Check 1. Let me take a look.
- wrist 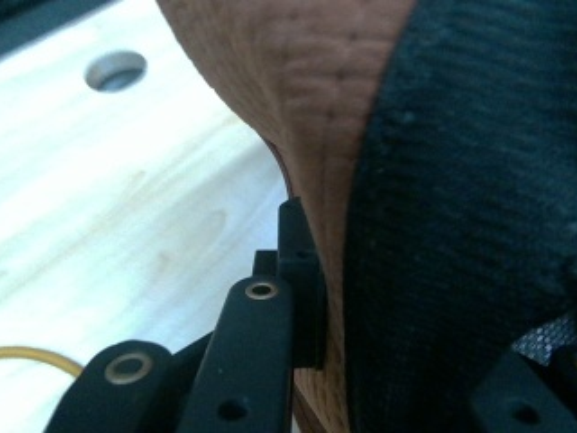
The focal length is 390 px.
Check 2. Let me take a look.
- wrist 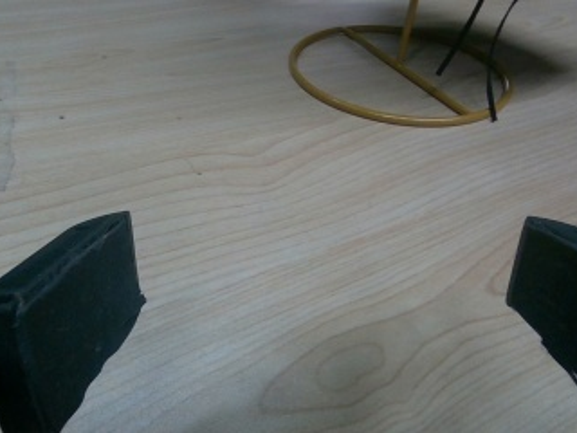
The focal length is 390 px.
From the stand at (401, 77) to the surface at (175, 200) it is 7.9 inches.
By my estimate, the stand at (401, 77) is 11.6 inches from the camera.
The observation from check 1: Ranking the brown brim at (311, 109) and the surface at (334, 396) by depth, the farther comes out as the surface at (334, 396).
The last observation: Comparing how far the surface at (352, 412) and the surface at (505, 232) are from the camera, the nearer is the surface at (352, 412).
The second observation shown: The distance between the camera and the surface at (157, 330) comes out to 5.4 inches.
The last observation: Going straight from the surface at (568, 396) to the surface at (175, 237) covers 6.1 inches.
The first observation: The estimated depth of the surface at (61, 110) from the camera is 11.8 inches.
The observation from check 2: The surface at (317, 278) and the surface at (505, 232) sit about 3.7 inches from each other.
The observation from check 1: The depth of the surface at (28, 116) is 11.7 inches.
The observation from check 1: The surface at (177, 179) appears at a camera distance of 10.3 inches.
